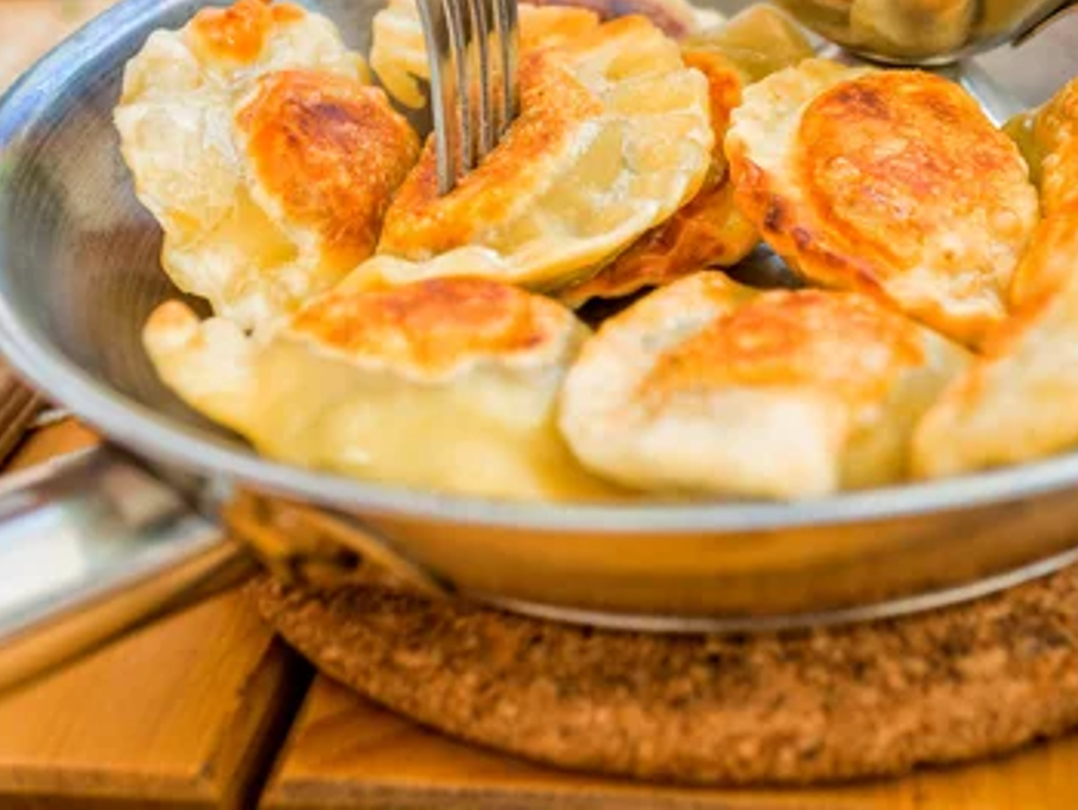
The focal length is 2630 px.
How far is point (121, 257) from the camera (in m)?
0.571
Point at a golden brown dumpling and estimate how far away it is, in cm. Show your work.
Location: (392, 383)
Edge pixels: (152, 358), (552, 401)
Size in the image = √((552 - 152)² + (401 - 358)²) = 402 px
True size ≈ 7.4 cm
Distance from the camera = focal length × true size / size in the image = 2630 × 7.4 / 402 = 48.4 cm
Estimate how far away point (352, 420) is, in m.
0.479
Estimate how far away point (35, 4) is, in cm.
78.8
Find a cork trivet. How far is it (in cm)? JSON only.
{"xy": [860, 666], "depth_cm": 47.3}
